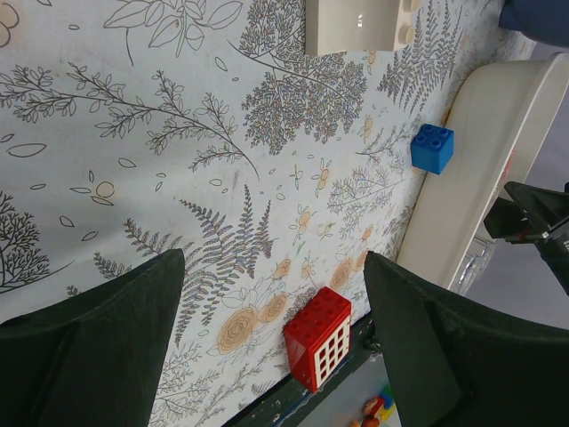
The distance of the blue block at pixel x=433, y=142 from the white tub at pixel x=507, y=104 is about 8.8 cm.
Edge to edge, the blue block at pixel x=433, y=142 spans 4.6 cm.
